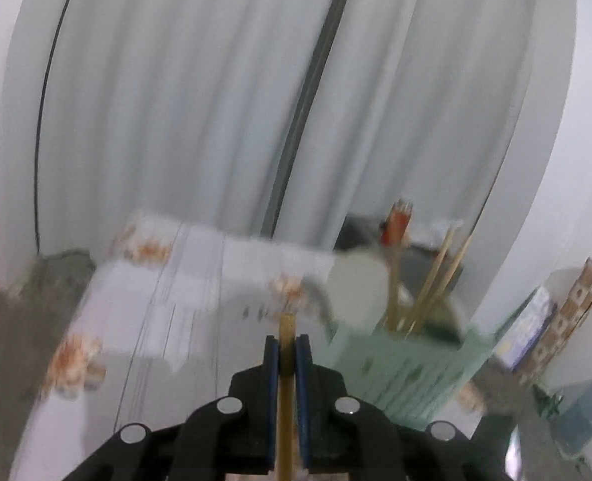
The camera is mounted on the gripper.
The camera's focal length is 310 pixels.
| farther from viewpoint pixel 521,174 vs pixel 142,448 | Pixel 521,174 |
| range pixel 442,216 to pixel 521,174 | 0.490 meters |
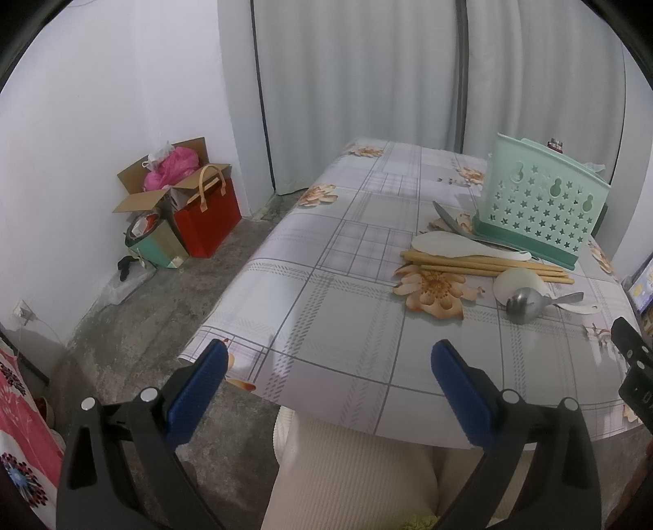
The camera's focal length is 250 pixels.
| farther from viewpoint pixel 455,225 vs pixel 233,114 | Pixel 233,114 |
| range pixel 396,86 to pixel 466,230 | 0.972 meters |
